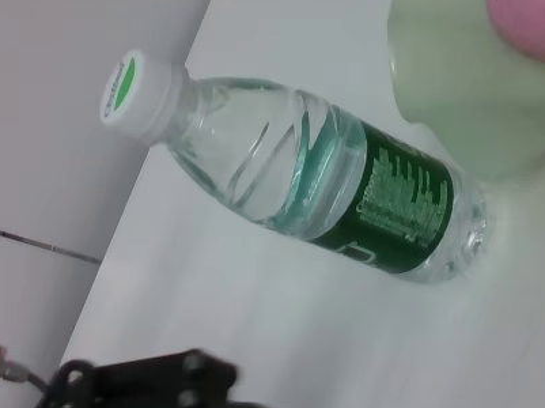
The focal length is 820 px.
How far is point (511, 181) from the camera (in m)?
0.389
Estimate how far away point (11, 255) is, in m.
0.727
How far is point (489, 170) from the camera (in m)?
0.330
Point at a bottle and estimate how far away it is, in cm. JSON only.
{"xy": [277, 154], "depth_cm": 32.3}
